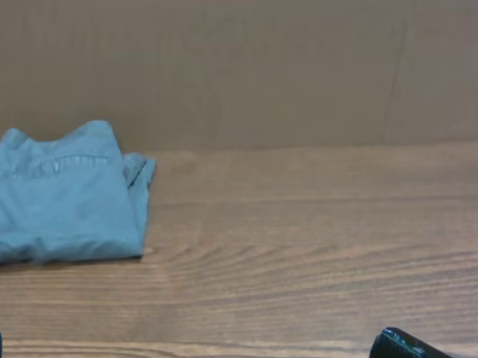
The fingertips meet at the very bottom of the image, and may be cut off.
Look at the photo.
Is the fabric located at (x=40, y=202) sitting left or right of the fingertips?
left
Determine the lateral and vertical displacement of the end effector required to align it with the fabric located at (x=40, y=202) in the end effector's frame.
16.5 centimetres to the left, 11.9 centimetres down
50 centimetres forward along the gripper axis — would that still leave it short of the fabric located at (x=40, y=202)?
no
